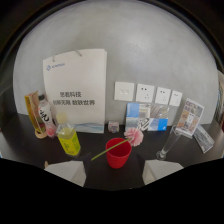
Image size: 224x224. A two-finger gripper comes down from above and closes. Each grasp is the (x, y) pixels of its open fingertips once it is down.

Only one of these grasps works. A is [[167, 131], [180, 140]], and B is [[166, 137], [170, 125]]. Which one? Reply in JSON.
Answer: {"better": "A", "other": "slips"}

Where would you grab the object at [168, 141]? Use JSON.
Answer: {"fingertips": [[167, 131], [181, 140]]}

